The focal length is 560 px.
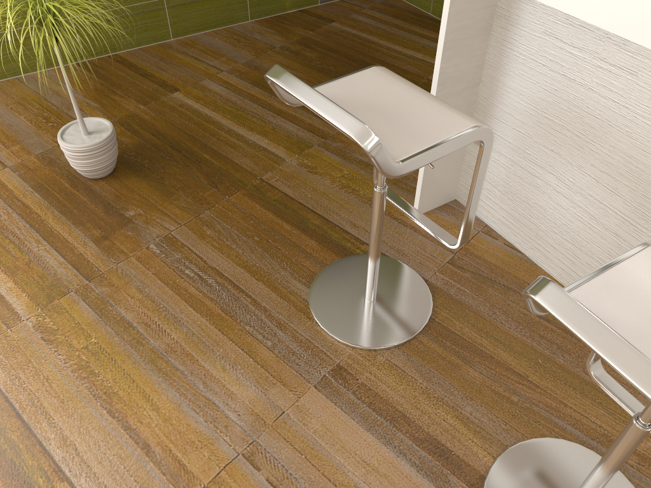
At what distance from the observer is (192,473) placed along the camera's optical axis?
1494 mm

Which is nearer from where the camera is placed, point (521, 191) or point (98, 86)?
point (521, 191)

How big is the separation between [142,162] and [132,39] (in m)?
1.18

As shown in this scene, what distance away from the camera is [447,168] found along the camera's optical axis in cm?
216

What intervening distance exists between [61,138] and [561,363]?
2031 millimetres

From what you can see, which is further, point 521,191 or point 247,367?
point 521,191

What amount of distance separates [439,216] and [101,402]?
138cm

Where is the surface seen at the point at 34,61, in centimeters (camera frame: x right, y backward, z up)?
(-158, -306, 99)

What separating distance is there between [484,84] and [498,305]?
76 cm

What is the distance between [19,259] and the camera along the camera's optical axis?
6.76 feet

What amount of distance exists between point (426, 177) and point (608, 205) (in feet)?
2.13

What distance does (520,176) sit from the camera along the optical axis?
1.96 metres

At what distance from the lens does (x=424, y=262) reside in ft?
6.76

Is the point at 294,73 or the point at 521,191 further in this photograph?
the point at 294,73

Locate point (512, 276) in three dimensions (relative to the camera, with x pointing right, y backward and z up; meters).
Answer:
(0.67, -2.01, -0.11)

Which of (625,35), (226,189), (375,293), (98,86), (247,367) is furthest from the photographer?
(98,86)

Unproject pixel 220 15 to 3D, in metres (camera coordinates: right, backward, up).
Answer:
(-0.65, -3.47, 1.41)

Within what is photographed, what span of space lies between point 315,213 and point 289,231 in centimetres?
14

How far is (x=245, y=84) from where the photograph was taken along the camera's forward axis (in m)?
3.01

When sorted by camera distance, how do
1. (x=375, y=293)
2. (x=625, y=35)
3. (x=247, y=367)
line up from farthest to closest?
1. (x=375, y=293)
2. (x=247, y=367)
3. (x=625, y=35)

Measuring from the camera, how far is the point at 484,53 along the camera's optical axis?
1.88 metres

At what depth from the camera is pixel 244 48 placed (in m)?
3.32

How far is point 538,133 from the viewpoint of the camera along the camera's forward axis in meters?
1.83
